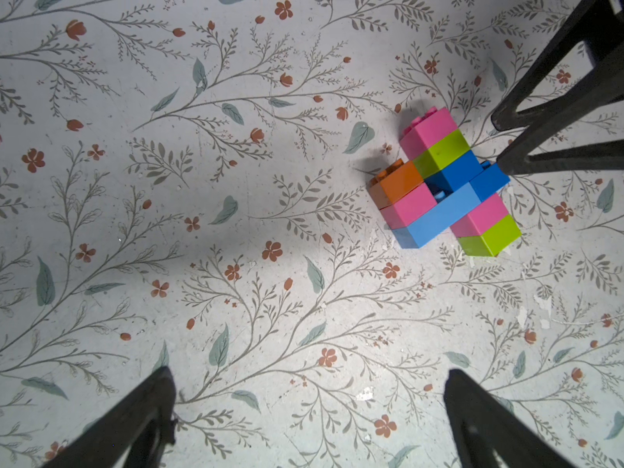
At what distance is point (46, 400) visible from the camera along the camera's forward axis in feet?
0.663

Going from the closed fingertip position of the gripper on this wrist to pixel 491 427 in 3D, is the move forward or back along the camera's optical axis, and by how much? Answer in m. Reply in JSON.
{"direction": "back", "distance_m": 0.025}

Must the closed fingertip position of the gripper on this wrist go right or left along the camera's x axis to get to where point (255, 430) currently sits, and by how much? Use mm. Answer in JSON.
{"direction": "left", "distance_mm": 48}

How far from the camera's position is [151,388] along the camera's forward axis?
3.22 inches

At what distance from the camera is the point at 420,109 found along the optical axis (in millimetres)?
240

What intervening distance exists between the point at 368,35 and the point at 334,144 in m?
0.102

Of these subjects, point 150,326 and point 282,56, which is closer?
point 150,326

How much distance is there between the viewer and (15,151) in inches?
8.27

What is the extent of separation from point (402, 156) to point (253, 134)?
0.437 ft

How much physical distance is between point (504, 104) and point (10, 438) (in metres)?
0.435

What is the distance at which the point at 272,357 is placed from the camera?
21.7cm

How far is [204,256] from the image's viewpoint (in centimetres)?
21.7

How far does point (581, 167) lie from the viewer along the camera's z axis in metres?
0.148

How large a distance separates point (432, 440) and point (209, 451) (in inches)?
7.32

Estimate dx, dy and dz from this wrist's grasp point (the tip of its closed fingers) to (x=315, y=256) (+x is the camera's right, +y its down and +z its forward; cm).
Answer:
(0.1, -3.2, 13.0)

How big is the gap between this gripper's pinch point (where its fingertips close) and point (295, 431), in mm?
157

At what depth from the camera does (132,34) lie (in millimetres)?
223

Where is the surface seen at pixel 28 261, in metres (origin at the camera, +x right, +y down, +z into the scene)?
(-0.218, 0.019, 0.207)

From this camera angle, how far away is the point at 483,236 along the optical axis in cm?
20.6

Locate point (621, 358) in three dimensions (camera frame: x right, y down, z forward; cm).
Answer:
(29.6, 11.1, 24.3)

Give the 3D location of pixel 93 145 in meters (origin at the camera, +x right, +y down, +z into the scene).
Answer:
(-0.176, -0.067, 0.215)

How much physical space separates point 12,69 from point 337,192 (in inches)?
10.80

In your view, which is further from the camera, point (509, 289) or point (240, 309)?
point (509, 289)

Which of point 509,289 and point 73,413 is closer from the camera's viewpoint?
point 73,413

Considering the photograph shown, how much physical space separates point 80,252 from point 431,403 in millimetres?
311
